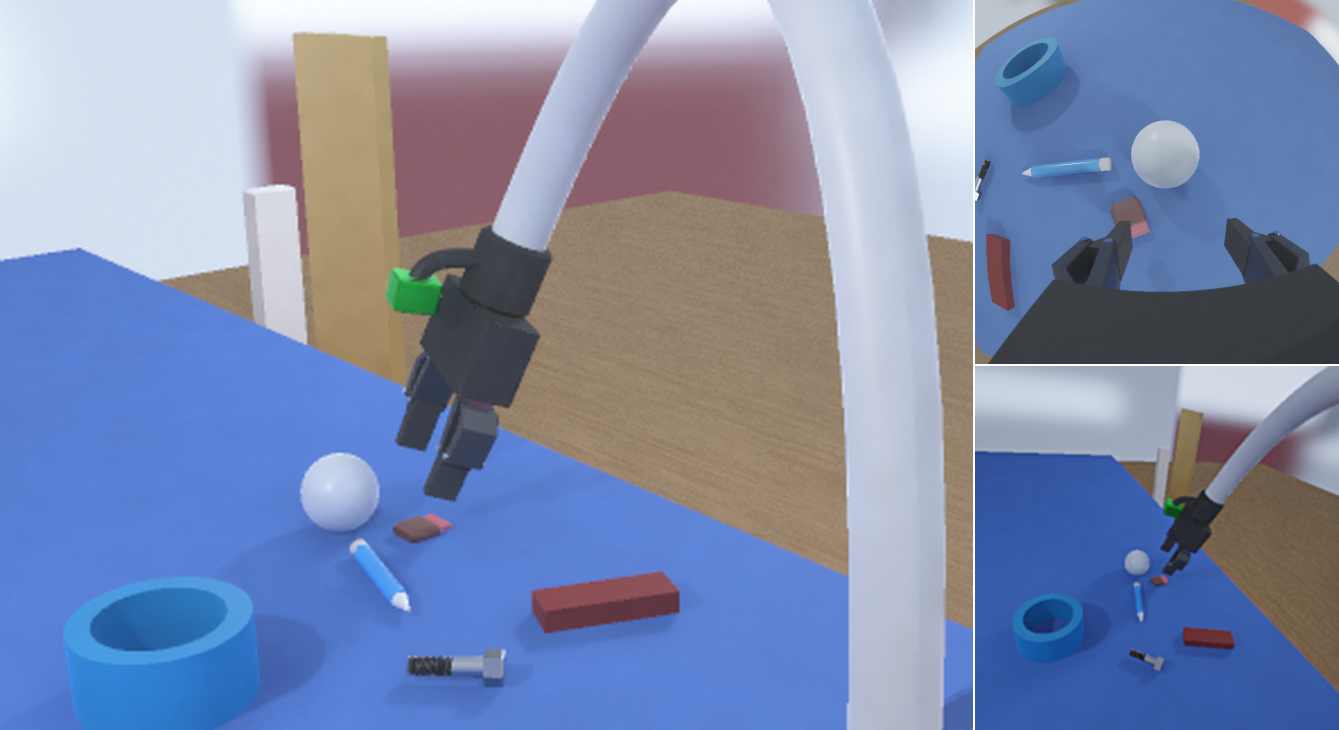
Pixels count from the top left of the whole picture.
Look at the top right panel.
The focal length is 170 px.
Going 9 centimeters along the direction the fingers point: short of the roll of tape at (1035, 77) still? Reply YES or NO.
NO
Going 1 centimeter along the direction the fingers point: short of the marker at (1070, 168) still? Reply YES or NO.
YES
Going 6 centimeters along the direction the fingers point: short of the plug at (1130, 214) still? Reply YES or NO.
NO
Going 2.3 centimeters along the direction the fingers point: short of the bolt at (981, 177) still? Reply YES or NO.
NO
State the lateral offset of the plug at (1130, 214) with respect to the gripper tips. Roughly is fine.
My estimate is 4 centimeters to the left.
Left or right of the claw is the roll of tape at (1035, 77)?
My answer: left.
